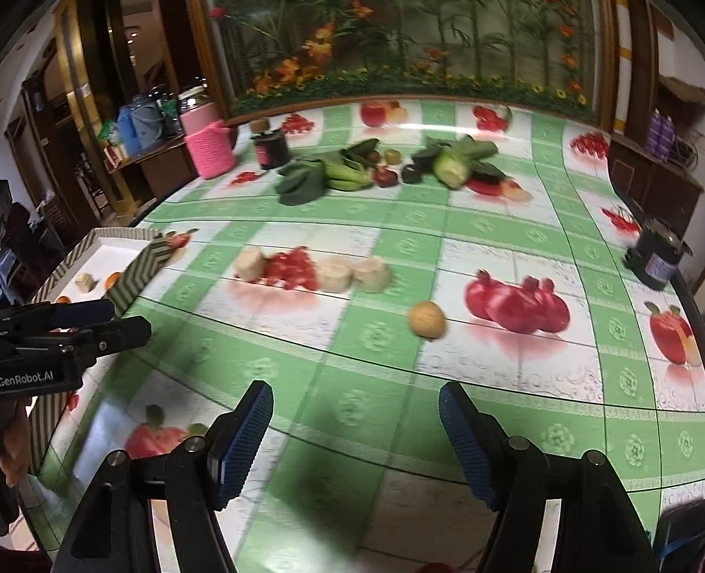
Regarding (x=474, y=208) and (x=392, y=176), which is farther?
(x=392, y=176)

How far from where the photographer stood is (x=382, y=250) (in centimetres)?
25.5

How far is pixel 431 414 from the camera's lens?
0.15 meters

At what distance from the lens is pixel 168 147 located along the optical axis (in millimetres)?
1210

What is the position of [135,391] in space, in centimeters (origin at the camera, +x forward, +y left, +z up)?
(17.7, 17.5, -8.0)

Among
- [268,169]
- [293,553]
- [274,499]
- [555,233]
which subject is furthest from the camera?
[268,169]

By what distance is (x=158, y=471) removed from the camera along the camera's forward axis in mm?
59

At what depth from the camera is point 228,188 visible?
431mm

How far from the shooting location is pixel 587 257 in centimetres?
22.4

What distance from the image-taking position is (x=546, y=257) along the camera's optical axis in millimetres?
229

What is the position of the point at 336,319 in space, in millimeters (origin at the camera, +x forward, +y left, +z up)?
(208, 12, -23)

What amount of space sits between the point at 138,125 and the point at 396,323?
1.77 m

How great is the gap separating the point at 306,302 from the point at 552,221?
0.28 meters

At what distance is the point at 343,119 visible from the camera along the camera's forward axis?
19.85 inches

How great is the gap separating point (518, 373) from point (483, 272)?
0.307 feet

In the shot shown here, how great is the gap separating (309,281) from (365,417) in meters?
0.12

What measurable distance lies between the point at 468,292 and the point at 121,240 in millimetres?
450

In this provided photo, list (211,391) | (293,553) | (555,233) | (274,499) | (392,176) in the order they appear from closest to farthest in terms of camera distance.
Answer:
(293,553) < (274,499) < (211,391) < (555,233) < (392,176)

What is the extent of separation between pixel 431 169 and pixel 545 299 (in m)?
0.23

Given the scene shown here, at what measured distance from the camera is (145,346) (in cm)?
21.1

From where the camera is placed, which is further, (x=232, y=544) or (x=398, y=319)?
(x=398, y=319)

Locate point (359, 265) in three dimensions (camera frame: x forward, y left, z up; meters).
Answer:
(0.217, -0.005, 0.015)

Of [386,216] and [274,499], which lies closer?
[274,499]
